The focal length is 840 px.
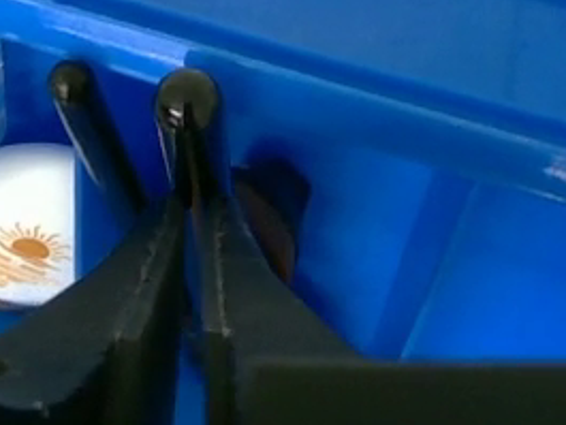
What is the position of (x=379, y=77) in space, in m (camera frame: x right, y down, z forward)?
(0.016, -0.022, 0.138)

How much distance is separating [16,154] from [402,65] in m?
0.141

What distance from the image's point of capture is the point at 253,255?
112mm

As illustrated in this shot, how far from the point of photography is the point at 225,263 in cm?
10.8

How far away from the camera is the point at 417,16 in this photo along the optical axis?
15.7 cm

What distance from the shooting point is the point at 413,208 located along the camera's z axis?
24.6cm

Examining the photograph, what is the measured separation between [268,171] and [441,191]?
0.049 meters

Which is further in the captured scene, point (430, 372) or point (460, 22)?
point (460, 22)

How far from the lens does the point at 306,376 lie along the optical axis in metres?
0.035

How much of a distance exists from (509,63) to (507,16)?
1.9 cm

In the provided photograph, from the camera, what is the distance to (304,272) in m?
0.278

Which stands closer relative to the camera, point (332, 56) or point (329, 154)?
point (332, 56)

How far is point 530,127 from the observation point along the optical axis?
0.445ft

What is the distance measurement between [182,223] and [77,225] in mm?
102

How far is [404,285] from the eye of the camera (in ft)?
0.868

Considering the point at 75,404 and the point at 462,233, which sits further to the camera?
the point at 462,233

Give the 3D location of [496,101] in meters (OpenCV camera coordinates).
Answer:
(0.035, -0.018, 0.139)
